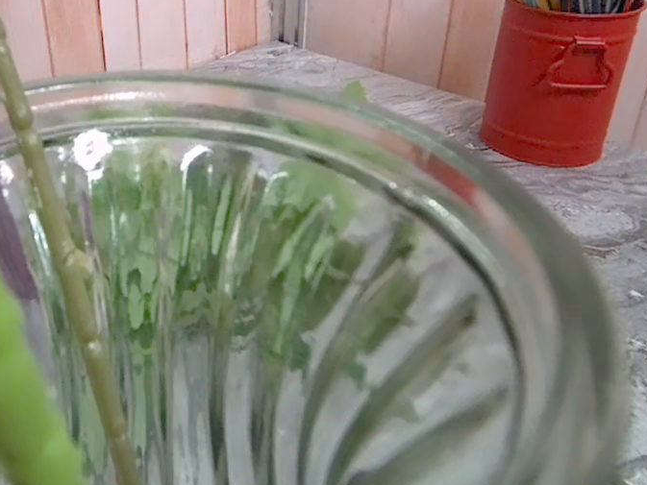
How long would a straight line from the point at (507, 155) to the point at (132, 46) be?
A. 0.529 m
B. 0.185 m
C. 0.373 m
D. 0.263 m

C

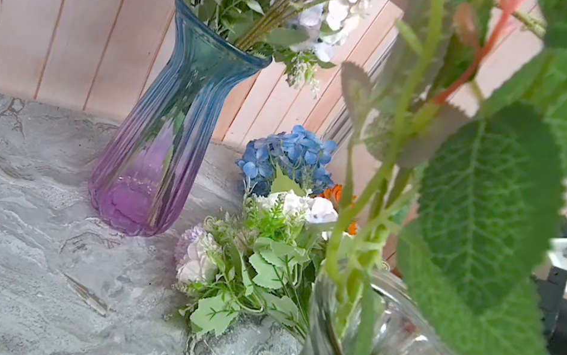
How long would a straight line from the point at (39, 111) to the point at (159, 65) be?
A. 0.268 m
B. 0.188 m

B

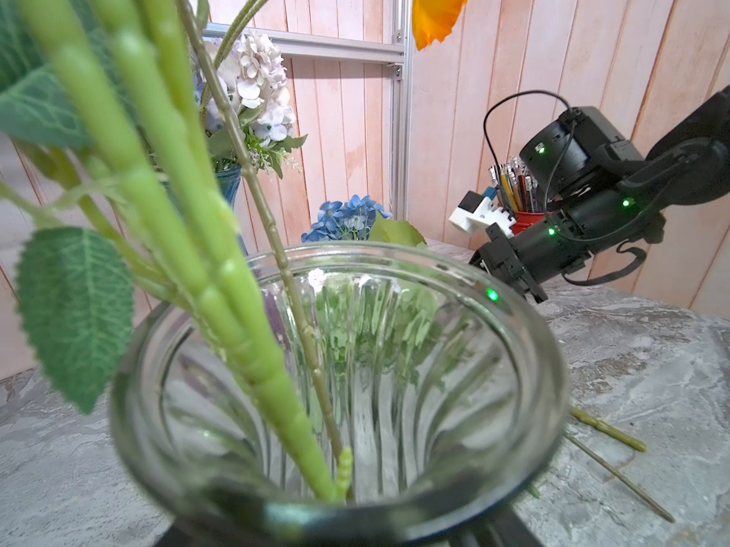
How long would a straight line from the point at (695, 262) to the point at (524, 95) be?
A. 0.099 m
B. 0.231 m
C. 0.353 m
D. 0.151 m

C

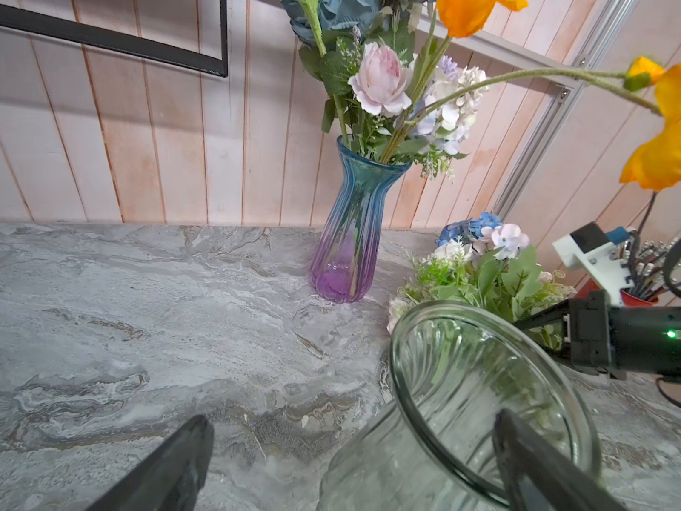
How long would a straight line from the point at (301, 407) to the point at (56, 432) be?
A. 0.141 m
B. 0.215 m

B

